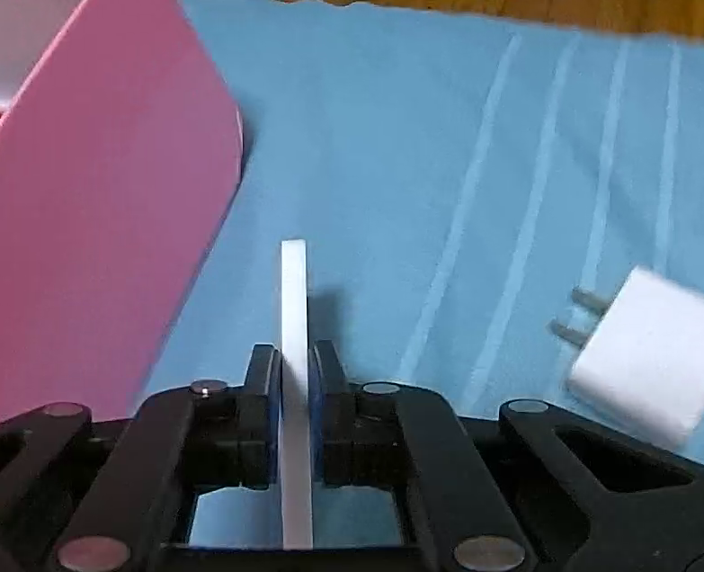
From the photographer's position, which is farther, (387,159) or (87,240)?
(387,159)

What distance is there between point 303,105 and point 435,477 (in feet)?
0.70

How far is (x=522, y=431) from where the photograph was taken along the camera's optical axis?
0.09 meters

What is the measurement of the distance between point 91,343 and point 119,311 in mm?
15

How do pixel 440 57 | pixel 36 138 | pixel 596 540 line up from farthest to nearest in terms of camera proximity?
pixel 440 57
pixel 36 138
pixel 596 540

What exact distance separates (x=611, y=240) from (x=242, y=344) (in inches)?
4.97

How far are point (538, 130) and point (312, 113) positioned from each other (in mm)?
89

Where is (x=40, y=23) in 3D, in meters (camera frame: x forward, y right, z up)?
(0.241, -0.128, 0.107)

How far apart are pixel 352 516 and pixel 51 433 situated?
119 mm

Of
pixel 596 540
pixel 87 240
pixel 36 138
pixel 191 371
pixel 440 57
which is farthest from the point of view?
pixel 440 57

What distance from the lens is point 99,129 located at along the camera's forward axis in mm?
182

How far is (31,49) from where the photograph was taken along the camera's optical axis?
26.2cm

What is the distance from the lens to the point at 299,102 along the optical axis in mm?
266

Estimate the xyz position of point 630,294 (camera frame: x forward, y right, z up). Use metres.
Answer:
(0.179, 0.079, -0.004)

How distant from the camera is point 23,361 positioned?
0.18 meters

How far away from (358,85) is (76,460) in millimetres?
213

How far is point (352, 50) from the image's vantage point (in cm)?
27.4

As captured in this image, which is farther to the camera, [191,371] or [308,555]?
[191,371]

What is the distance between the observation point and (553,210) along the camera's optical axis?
0.22 metres

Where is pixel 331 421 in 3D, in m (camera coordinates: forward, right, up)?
(0.101, -0.003, -0.021)

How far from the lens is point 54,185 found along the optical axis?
0.563 feet

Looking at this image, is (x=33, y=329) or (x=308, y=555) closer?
(x=308, y=555)

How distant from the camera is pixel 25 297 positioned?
0.17 meters
